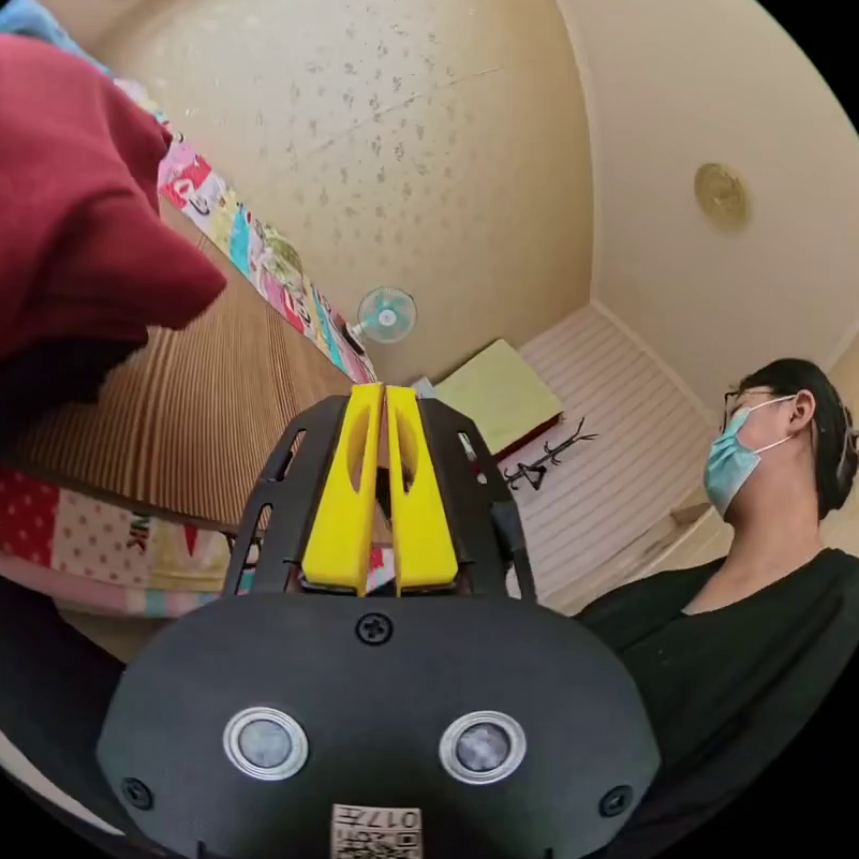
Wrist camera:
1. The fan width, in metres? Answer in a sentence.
The fan is roughly 0.43 m across.
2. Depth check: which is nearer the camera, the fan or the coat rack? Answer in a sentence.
The fan and the coat rack differ in depth, and the closer of them is the fan.
